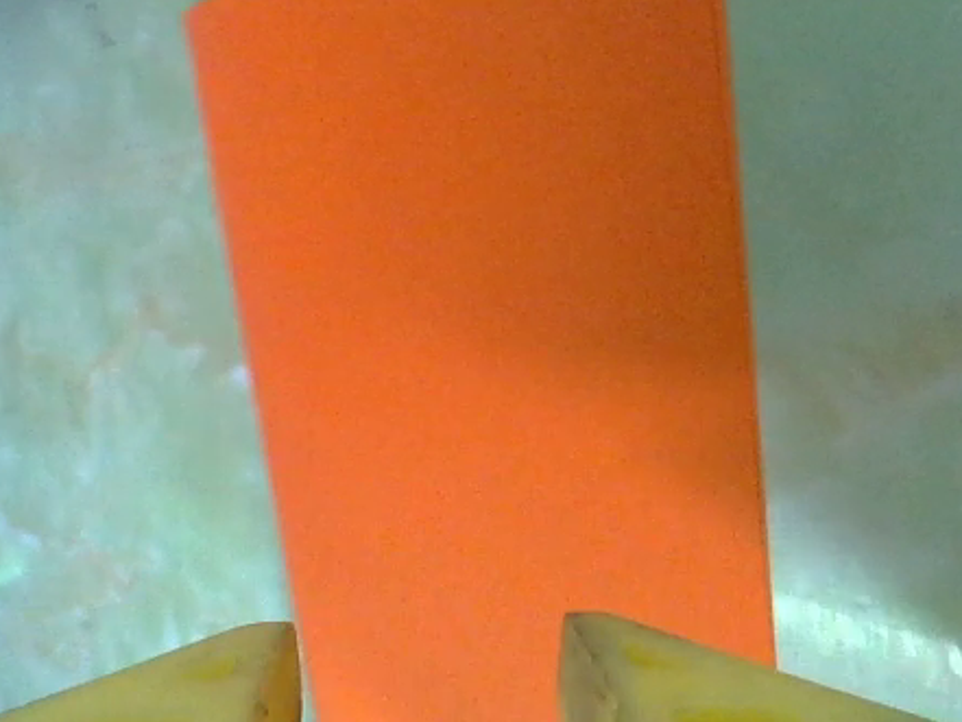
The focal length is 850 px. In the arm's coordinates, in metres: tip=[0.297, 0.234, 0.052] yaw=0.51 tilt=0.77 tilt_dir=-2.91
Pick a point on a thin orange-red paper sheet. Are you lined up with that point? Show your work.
Thin orange-red paper sheet: at (467, 112)
Where the gripper would land if it went straight down: (620, 528)
Error right in the picture ≈ -0.025 m
Error up in the picture ≈ 0.058 m
Picture right, in the arm's axes = (cos(yaw), sin(yaw)) = (cos(0.51), sin(0.51)) = (0.873, 0.488)
Picture up, in the arm's axes = (-sin(yaw), cos(yaw)) = (-0.488, 0.873)
Move = error right × picture right + error up × picture up = -0.025 × (0.873, 0.488) + 0.058 × (-0.488, 0.873) = (-0.050, 0.038) m
New position = tip + move = (0.297, 0.234) + (-0.050, 0.038) = (0.247, 0.272) m
Length of the move = √((-0.050)² + 0.038²) = 0.063 m
Lined up (within 0.02 m)? 0.063 ≥ 0.02, so no
